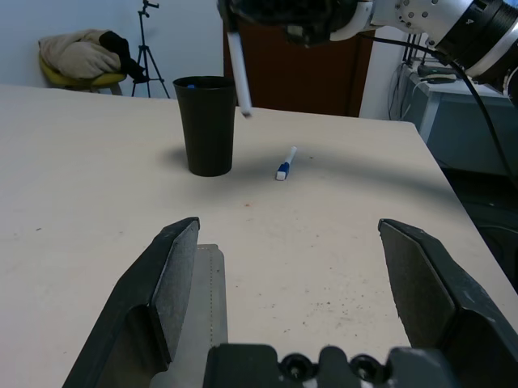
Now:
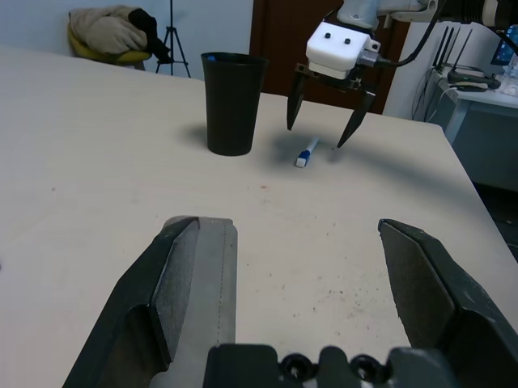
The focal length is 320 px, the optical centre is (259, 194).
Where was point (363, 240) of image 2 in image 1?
[346, 248]
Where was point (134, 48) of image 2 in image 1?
[108, 70]
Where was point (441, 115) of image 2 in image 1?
[415, 108]
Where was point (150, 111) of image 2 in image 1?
[128, 137]
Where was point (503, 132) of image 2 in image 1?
[476, 118]
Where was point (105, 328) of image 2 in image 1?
on the gripper
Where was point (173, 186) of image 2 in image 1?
[158, 213]
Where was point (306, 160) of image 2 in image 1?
[286, 172]
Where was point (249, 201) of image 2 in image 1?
[234, 221]
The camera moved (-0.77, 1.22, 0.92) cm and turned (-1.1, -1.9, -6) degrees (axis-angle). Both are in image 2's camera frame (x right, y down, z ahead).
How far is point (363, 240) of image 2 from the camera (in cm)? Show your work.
In image 1: (346, 248)
Lens distortion: small
Without the rotation = (346, 248) rotated by (1.1, 1.9, 6) degrees = (351, 252)
Shift in x = 351 - 363 = -12 px
Pixels from centre = 351 - 259 = 92 px
Depth = (focal length * move right - pixels from centre * move ahead) / shift = (320 * (-0.77) - 92 * 0.92) / (-12) = (-246.4 - 84.64) / (-12) = -331.04 / (-12) = 27.6 cm
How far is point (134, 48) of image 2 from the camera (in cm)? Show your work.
In image 1: (108, 70)
Lens distortion: small
Without the rotation = (108, 70) rotated by (1.1, 1.9, 6) degrees = (134, 50)
Shift in y = 50 - 48 = 2 px, too small to triangulate
Depth: about 147.2 cm
